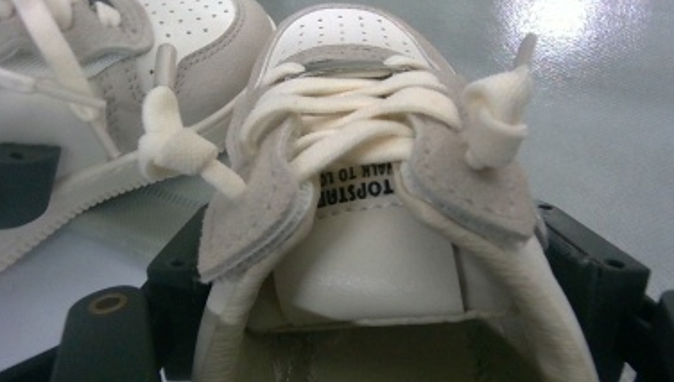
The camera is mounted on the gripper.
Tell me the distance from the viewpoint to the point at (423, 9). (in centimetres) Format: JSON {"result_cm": 18.2}
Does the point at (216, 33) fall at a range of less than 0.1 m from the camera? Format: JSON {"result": false}
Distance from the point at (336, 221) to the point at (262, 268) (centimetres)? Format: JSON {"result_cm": 1.5}
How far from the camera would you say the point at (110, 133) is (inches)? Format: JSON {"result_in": 4.4}
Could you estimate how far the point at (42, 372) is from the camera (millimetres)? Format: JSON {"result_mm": 59}
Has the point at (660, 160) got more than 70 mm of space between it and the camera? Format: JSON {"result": true}
